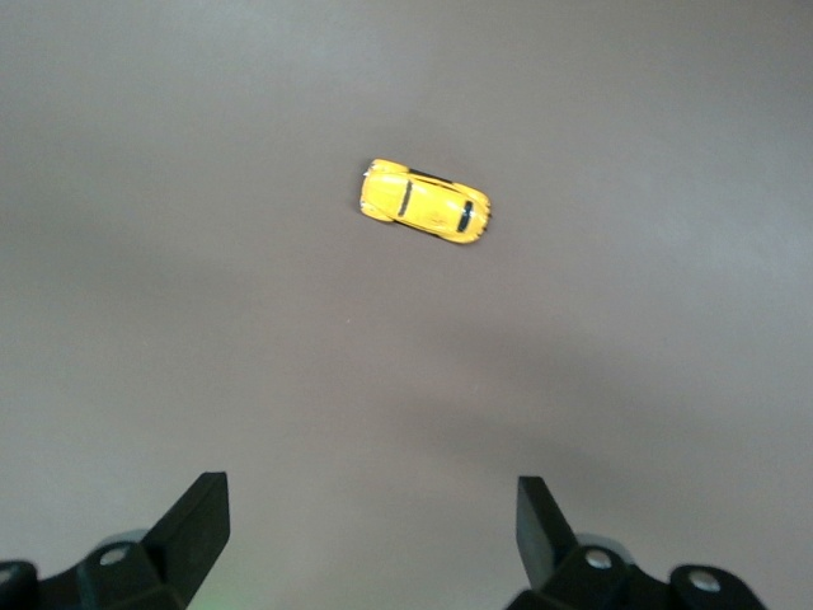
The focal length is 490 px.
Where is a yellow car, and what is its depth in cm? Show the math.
Position in the image: (450, 210)
Opposite edges: (364, 184), (487, 224)
Size in the image = √((487 − 364)² + (224 − 184)²) = 129 px
Physical size ≈ 10.5 cm
Depth = focal length × physical size / size in the image = 490 × 10.5 / 129 = 39.9 cm
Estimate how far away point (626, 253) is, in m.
0.425
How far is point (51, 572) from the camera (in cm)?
52.7
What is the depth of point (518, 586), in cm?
50.8
